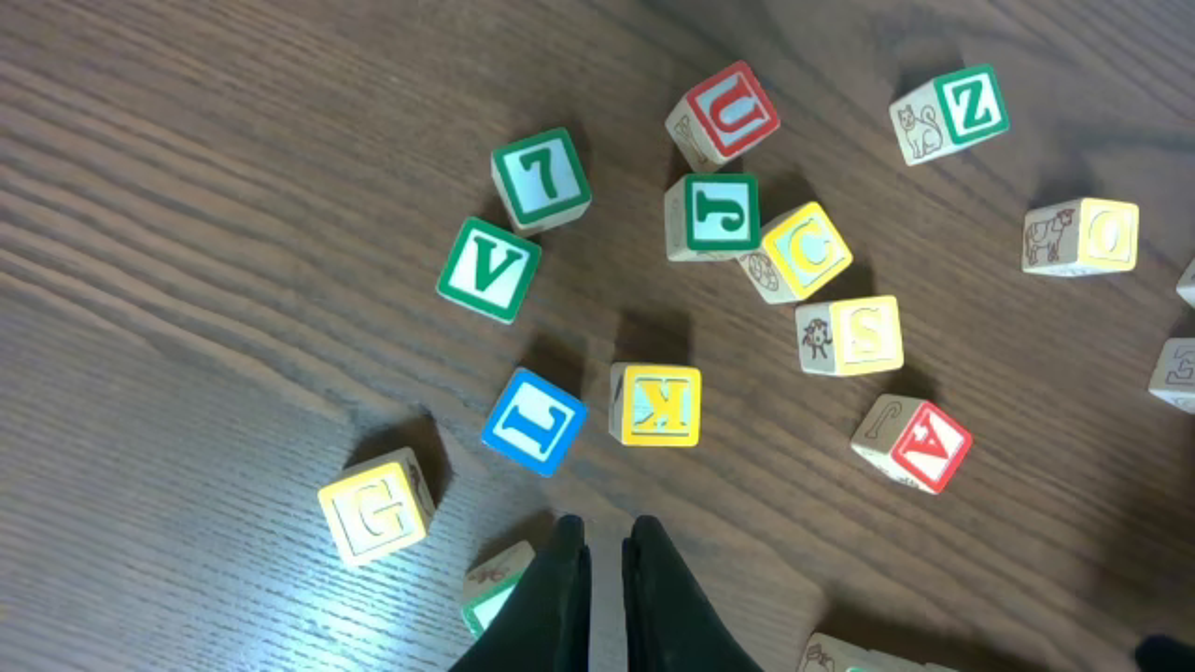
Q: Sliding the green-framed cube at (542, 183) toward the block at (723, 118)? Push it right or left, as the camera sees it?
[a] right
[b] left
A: [a]
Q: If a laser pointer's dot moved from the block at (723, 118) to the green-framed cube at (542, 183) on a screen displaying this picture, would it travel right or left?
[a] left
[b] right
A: [a]
